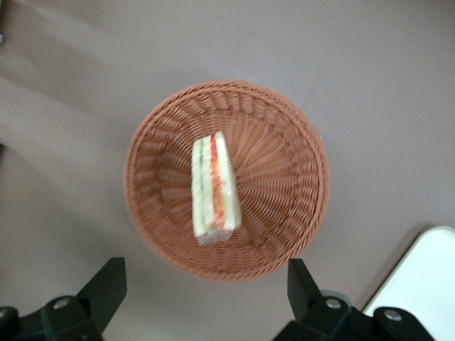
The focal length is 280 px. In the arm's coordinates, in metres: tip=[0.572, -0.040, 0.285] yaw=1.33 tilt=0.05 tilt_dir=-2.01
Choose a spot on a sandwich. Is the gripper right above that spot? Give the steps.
Sandwich: at (212, 186)
Where the gripper would land: (226, 193)
Gap right in the picture ≈ -0.018 m
Gap up in the picture ≈ 0.008 m
Picture right, in the arm's axes = (cos(yaw), sin(yaw)) = (cos(1.33), sin(1.33)) = (0.238, 0.971)
Picture up, in the arm's axes = (-sin(yaw), cos(yaw)) = (-0.971, 0.238)
Move = gap right × picture right + gap up × picture up = -0.018 × (0.238, 0.971) + 0.008 × (-0.971, 0.238) = (-0.012, -0.016) m
Goal = tip + move = (0.572, -0.040) + (-0.012, -0.016) = (0.560, -0.056) m
Distance to move = √((-0.012)² + (-0.016)²) = 0.02000 m
Lined up (within 0.02 m)? 0.02000 ≥ 0.02, so no
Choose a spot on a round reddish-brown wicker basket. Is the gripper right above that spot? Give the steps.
Round reddish-brown wicker basket: at (284, 157)
Where the gripper would land: (226, 193)
Gap right in the picture ≈ 0.084 m
Gap up in the picture ≈ 0.037 m
Picture right, in the arm's axes = (cos(yaw), sin(yaw)) = (cos(1.33), sin(1.33)) = (0.238, 0.971)
Picture up, in the arm's axes = (-sin(yaw), cos(yaw)) = (-0.971, 0.238)
Move = gap right × picture right + gap up × picture up = 0.084 × (0.238, 0.971) + 0.037 × (-0.971, 0.238) = (-0.016, 0.090) m
Goal = tip + move = (0.572, -0.040) + (-0.016, 0.090) = (0.556, 0.050) m
Distance to move = √((-0.016)² + 0.090²) = 0.091 m
Lined up (within 0.02 m)? 0.091 ≥ 0.02, so no
